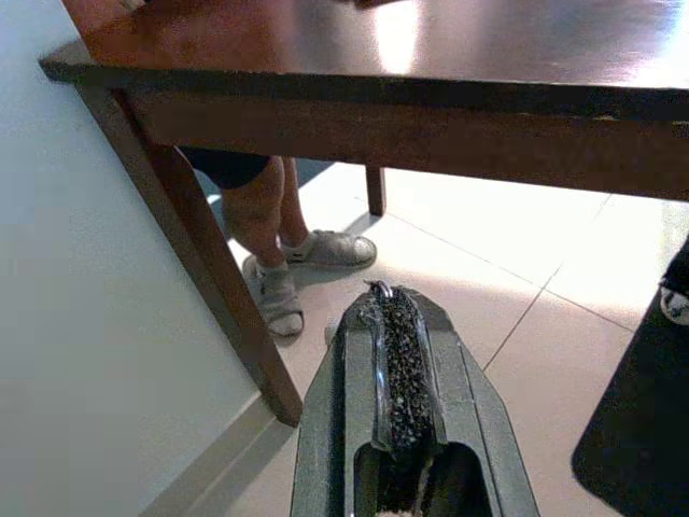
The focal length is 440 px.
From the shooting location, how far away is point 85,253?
0.485 m

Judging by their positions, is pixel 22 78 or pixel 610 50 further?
pixel 22 78

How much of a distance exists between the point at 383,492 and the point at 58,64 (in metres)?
0.461

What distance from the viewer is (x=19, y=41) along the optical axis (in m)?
0.389

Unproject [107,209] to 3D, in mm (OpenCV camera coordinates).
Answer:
(-265, -48, 488)

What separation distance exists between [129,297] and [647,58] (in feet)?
1.809

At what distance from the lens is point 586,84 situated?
0.224 metres

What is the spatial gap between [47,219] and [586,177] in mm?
486

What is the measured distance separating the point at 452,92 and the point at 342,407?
22.7 cm

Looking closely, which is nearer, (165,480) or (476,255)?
(165,480)

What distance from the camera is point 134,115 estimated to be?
43.2 cm

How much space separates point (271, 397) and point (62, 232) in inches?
19.86

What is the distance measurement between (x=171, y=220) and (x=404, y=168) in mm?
316

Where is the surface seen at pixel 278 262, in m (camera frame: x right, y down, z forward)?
(-0.172, 0.024, 1.145)

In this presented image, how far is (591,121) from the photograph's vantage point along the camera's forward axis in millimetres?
248

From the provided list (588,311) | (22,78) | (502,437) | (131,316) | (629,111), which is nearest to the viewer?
(502,437)

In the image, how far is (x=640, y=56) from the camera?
0.763 feet

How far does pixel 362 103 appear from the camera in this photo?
0.987ft

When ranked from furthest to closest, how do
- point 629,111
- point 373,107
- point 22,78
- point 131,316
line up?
point 131,316, point 22,78, point 373,107, point 629,111

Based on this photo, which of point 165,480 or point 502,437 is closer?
point 502,437

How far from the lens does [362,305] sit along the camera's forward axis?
0.097 metres

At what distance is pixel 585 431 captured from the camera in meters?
0.816

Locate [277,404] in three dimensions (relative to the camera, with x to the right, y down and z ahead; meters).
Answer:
(-0.131, 0.295, 0.852)
